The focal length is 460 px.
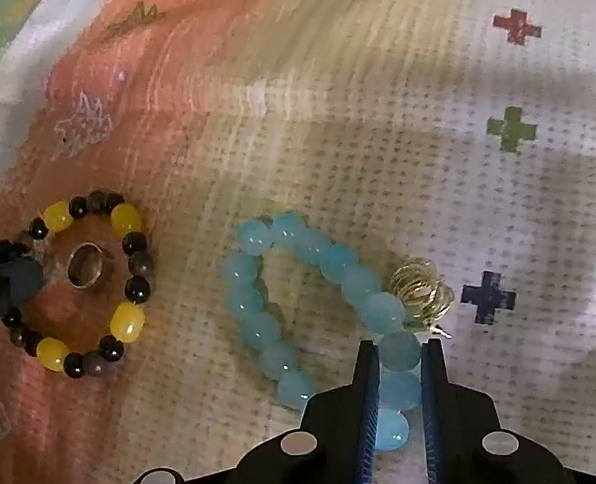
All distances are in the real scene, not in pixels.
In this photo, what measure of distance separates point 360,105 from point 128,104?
0.355ft

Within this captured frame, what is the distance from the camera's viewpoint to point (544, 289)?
0.12 m

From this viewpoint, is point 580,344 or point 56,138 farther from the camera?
point 56,138

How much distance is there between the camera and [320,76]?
164 mm

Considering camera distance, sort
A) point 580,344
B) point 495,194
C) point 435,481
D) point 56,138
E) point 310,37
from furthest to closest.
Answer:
point 56,138 > point 310,37 > point 495,194 > point 580,344 > point 435,481

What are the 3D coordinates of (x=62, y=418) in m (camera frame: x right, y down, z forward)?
(-0.095, 0.065, 0.152)

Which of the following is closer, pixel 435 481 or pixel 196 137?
pixel 435 481

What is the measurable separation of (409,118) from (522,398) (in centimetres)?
9.9

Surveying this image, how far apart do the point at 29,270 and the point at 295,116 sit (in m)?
0.12

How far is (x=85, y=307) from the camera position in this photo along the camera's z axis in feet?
0.54

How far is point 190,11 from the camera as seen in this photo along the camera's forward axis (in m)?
0.20

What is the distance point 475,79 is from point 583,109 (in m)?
0.04

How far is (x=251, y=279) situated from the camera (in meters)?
0.15

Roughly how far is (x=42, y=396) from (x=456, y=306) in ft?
0.53

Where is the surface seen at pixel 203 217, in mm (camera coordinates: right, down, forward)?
(-34, -9, 163)

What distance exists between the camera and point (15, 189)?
0.647 feet

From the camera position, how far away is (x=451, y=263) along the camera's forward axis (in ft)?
0.43

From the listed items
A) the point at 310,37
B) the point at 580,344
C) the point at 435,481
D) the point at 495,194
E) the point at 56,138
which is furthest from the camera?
the point at 56,138

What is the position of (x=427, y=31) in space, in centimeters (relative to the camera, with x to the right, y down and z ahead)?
(4.7, -8.4, 16.2)

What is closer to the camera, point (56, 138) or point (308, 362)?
point (308, 362)

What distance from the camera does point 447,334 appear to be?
0.411 feet

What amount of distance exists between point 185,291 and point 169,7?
6.00 inches

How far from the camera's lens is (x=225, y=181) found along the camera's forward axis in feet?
0.54
